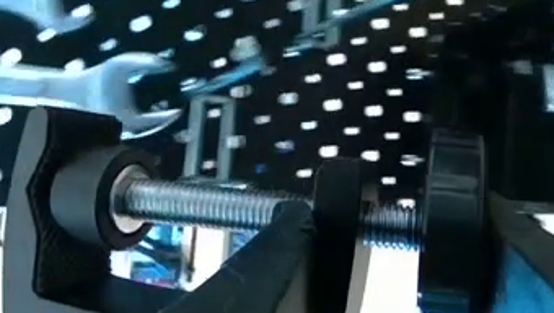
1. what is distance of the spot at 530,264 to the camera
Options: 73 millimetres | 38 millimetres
73 millimetres
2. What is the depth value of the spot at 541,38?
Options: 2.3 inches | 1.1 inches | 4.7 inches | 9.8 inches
9.8 inches
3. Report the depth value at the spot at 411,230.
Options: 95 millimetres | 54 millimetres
95 millimetres
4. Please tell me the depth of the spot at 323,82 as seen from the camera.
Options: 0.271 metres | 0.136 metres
0.271 metres
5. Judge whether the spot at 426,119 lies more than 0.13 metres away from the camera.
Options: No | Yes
Yes
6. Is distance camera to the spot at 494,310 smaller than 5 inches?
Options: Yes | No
Yes
